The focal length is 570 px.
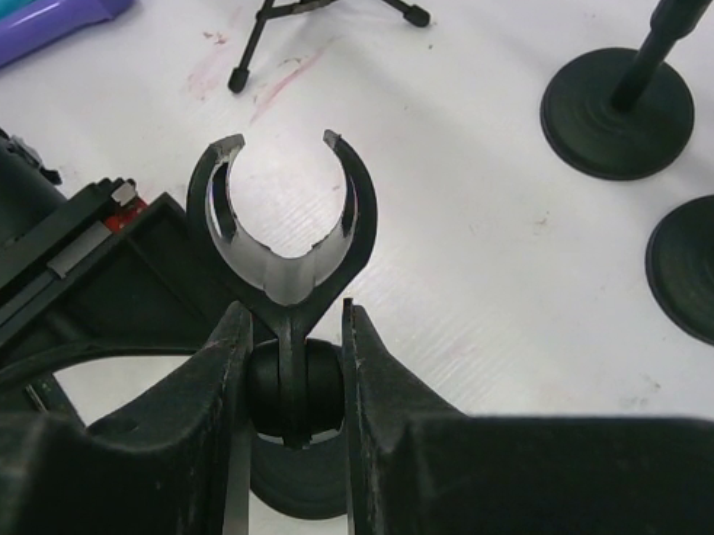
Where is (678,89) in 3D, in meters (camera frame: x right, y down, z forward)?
(0.243, -0.135, 0.435)

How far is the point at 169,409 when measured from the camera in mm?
82

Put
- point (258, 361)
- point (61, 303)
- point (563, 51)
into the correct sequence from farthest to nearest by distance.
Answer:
point (563, 51) > point (61, 303) > point (258, 361)

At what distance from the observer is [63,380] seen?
17.20 inches

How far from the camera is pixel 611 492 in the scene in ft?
0.107

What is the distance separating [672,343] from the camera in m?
0.402

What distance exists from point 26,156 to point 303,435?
7.54 inches

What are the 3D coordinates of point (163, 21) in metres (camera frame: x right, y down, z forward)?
(-0.183, -0.233, 0.520)

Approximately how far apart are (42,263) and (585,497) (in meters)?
0.212

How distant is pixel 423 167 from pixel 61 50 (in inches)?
14.45

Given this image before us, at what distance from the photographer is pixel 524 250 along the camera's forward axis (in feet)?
1.409

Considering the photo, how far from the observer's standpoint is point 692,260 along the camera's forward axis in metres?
0.401

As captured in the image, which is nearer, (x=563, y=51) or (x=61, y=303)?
(x=61, y=303)

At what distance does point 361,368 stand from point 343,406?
0.95 inches

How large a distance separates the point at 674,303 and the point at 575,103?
0.163m

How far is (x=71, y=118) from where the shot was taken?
500 mm

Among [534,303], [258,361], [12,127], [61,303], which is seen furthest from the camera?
[12,127]

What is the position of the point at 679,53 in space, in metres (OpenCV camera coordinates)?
(0.260, -0.173, 0.461)

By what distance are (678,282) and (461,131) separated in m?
0.191

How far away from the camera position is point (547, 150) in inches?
17.68

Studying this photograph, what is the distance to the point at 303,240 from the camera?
1.469 feet

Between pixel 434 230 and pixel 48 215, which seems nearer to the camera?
pixel 48 215

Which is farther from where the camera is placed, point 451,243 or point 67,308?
point 451,243
